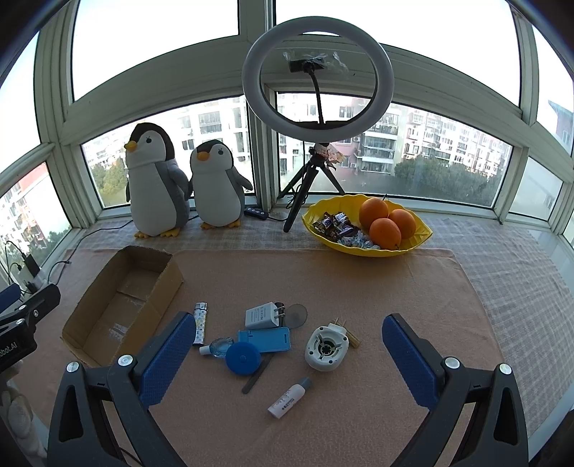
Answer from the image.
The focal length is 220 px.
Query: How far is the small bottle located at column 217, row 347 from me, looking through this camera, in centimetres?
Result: 29.6 cm.
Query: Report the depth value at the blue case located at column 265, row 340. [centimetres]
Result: 30.6 cm.
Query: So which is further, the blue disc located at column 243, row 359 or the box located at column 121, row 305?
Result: The box.
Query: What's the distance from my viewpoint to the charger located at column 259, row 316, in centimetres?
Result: 31.6 cm.
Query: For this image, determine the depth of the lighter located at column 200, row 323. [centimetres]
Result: 32.8 cm.
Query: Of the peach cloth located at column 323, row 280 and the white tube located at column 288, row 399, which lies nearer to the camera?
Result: The white tube.
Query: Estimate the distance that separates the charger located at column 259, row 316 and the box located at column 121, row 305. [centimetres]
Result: 30.0 cm.
